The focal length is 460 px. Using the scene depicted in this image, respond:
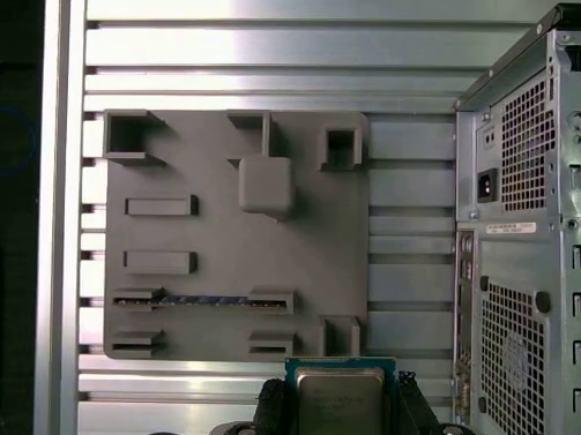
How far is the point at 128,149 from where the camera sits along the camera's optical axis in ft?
1.244

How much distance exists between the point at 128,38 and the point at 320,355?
31.2 cm

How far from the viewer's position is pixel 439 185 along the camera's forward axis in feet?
1.245

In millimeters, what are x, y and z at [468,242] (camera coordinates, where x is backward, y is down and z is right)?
(-338, 19, 134)

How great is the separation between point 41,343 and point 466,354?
1.146ft

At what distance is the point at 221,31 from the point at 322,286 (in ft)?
0.771

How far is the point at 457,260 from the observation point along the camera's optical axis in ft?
1.187

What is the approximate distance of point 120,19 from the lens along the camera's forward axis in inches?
15.86

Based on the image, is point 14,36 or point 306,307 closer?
point 306,307

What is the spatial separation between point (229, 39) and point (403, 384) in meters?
0.337

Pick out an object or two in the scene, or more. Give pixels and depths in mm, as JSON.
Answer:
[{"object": "cpu", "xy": [339, 412], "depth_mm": 150}, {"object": "grey fixture plate", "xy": [211, 271], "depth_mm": 382}]

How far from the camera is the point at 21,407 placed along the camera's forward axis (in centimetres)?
126.2

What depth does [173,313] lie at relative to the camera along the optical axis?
1.259 ft

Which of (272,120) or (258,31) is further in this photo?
(258,31)

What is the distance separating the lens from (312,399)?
15.0 centimetres

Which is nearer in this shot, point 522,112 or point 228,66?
point 522,112

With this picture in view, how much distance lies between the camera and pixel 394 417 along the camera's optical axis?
0.147 metres

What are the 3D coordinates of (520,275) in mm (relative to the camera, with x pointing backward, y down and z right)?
(-247, 32, 128)
